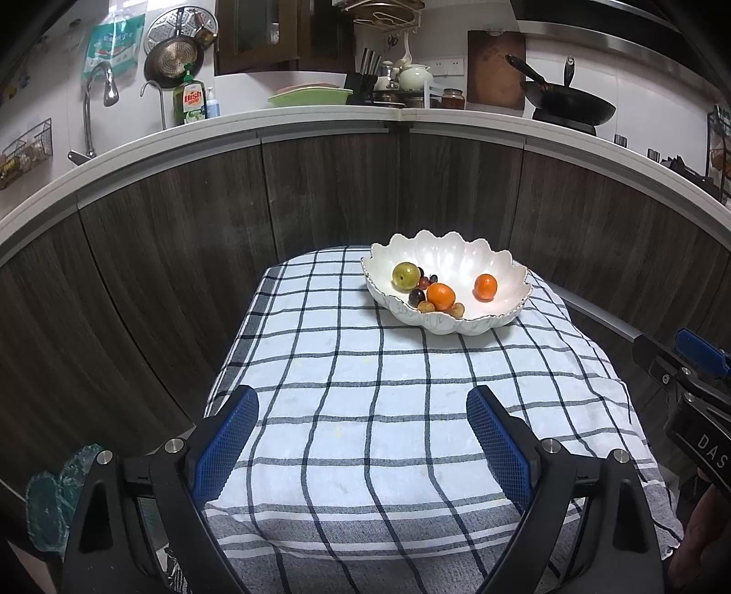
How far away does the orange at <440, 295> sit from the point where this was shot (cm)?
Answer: 42.1 cm
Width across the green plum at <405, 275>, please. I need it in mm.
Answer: 47 mm
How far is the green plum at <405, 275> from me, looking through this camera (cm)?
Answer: 46.6 cm
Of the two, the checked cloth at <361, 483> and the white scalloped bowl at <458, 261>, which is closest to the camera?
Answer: The checked cloth
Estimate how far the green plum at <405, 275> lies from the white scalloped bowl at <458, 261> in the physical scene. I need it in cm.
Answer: 14.5 cm
